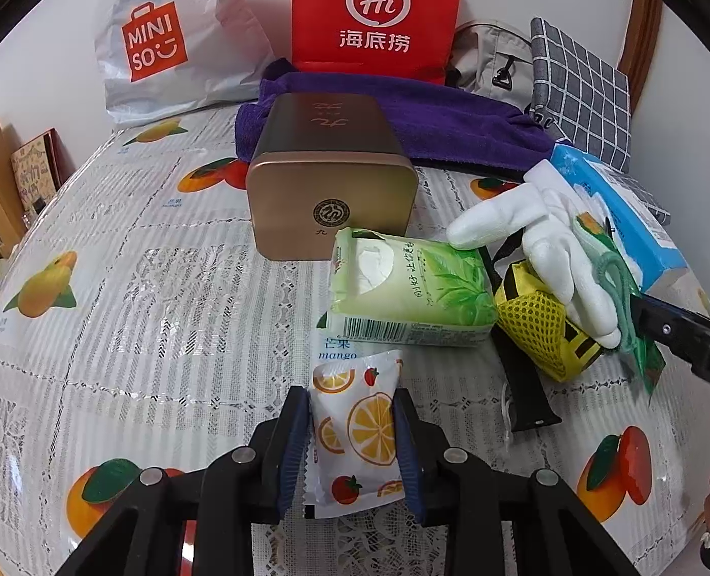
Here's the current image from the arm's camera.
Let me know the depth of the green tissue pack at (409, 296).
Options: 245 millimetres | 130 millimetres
130 millimetres
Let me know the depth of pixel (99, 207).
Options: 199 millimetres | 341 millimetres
199 millimetres
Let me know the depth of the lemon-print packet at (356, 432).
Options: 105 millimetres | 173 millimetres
105 millimetres
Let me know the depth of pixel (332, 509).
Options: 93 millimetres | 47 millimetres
93 millimetres
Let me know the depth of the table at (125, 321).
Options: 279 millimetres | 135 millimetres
135 millimetres
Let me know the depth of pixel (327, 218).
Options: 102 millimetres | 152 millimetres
152 millimetres
